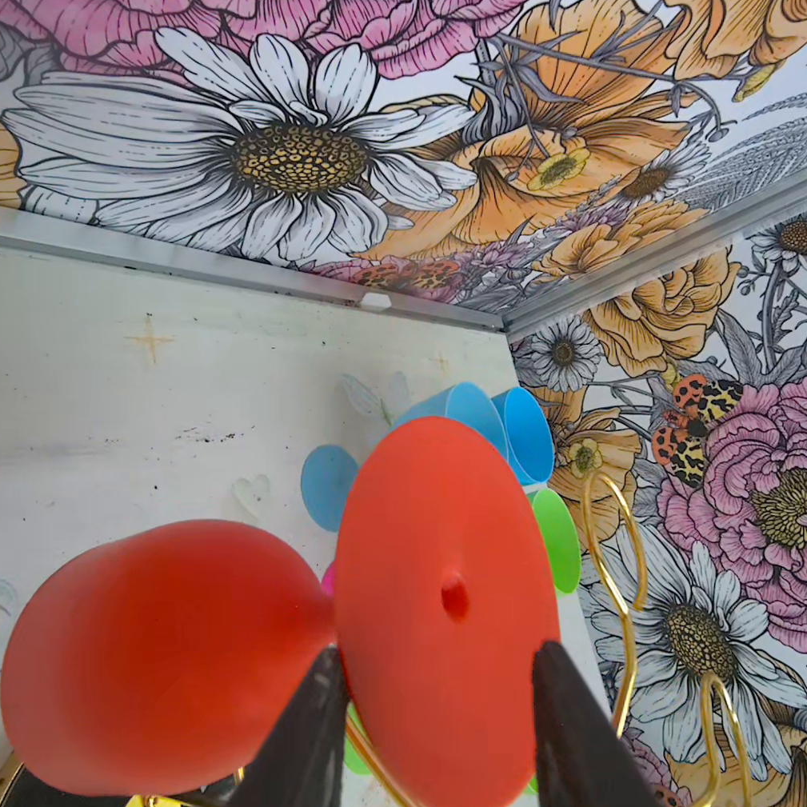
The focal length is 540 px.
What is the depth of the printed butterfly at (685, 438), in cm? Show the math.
Physical size: about 14.3 cm
Edge pixels: (670, 472), (713, 379)
Size in the image = sqrt((713 - 670)^2 + (472 - 379)^2) = 102 px
Distance = focal length * physical size / size in the image = 540 * 14.3 / 102 = 75.7 cm
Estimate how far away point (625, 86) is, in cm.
44.4
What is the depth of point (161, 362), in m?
0.409
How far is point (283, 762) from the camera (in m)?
0.067
